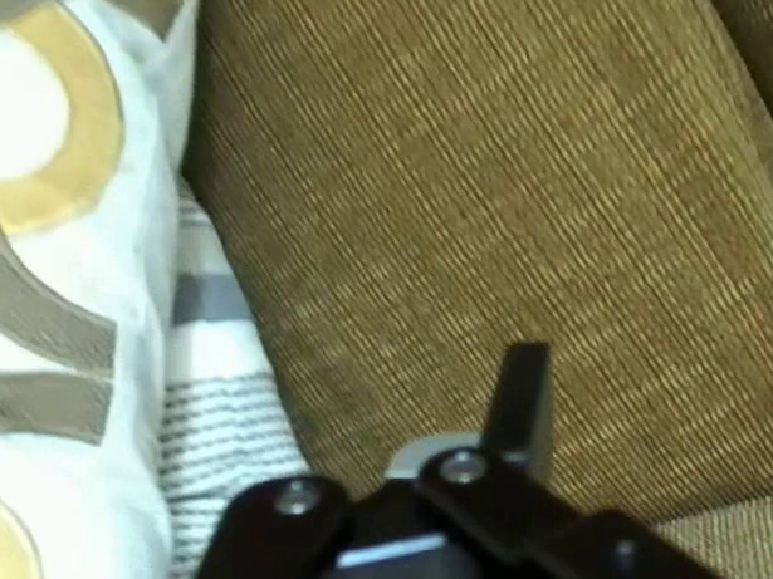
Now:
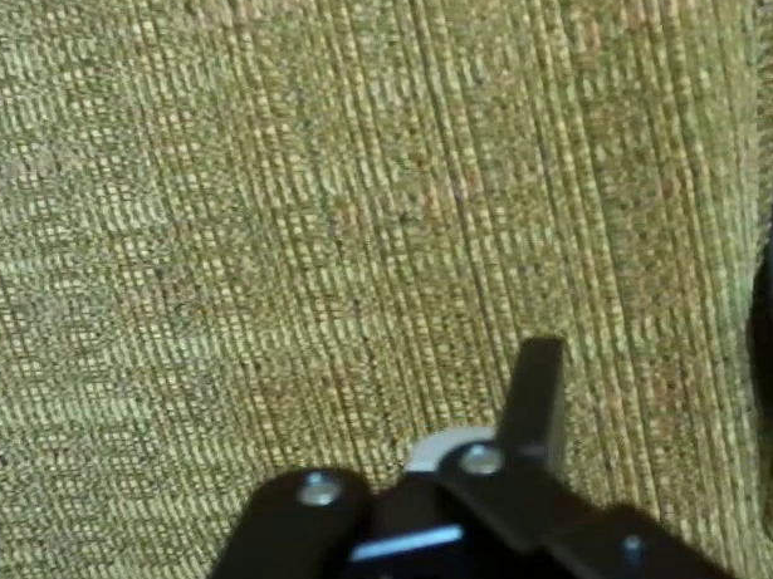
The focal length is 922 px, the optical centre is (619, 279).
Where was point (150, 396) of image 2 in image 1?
hidden
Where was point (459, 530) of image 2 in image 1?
on the gripper
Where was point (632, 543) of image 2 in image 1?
on the gripper
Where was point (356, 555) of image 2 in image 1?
on the gripper
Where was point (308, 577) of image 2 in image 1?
on the gripper
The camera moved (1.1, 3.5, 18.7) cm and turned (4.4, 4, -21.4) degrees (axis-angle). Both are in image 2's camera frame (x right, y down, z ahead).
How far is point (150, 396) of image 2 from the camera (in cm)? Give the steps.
In image 1: hidden, so can't triangulate
Depth by eye ≈ 23.6 cm
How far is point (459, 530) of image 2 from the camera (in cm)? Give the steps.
In image 1: it moves with the camera, so can't triangulate
Depth by eye ≈ 11.1 cm
